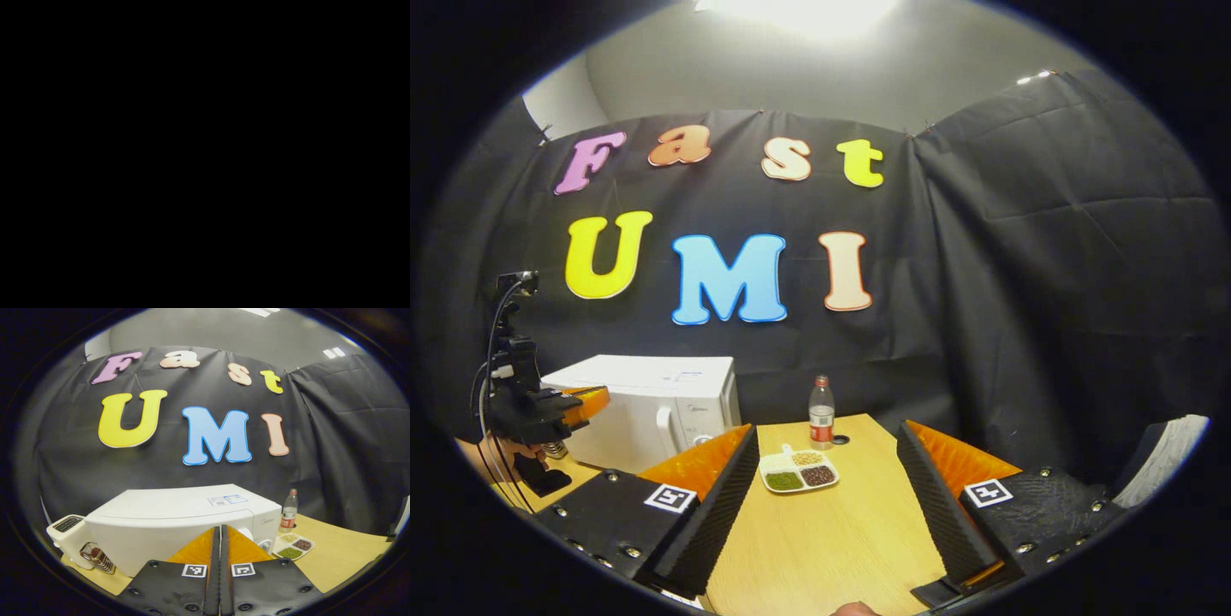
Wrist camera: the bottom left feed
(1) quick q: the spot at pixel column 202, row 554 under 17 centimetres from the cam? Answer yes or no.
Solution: Yes
